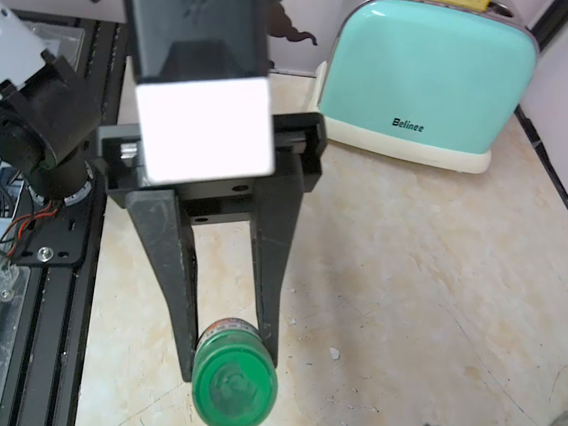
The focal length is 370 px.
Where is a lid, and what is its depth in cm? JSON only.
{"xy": [233, 380], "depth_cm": 14.3}
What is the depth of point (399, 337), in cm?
44.1
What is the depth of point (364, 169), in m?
0.566
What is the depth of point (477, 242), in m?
0.537
